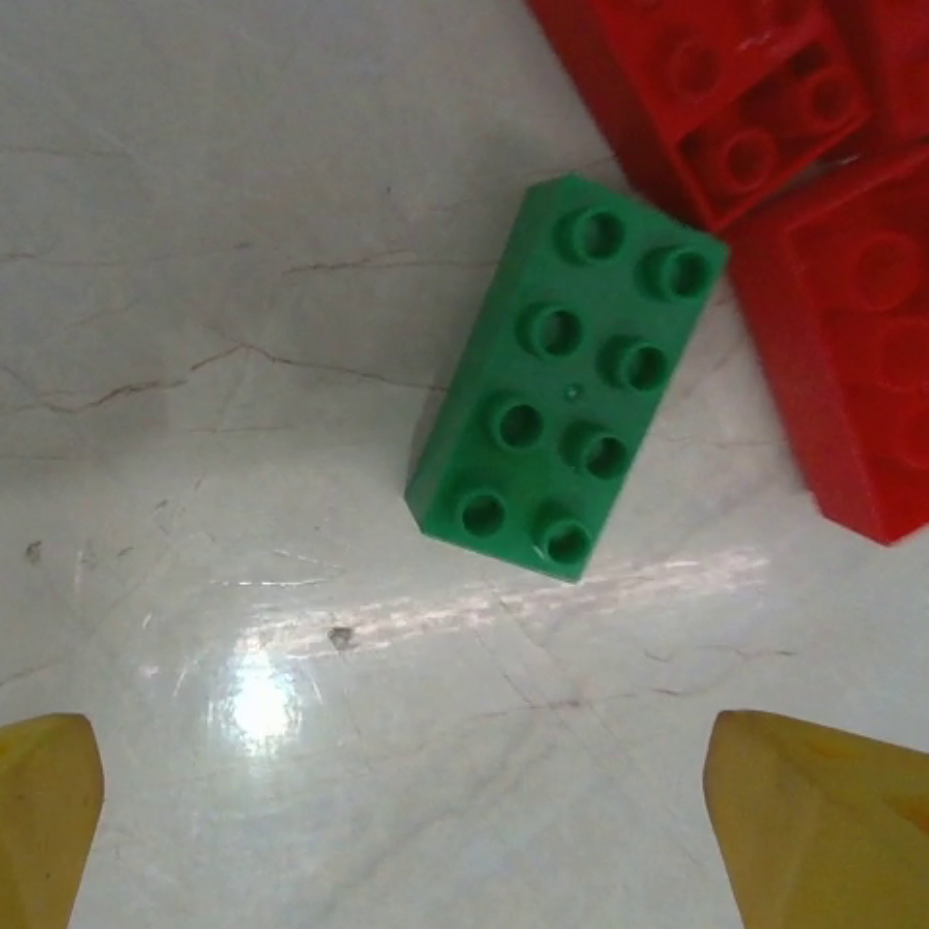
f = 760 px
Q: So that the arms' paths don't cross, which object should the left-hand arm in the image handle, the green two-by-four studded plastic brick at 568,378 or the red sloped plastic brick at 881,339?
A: the green two-by-four studded plastic brick
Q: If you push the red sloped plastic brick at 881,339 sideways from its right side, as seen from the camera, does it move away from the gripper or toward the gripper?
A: toward the gripper
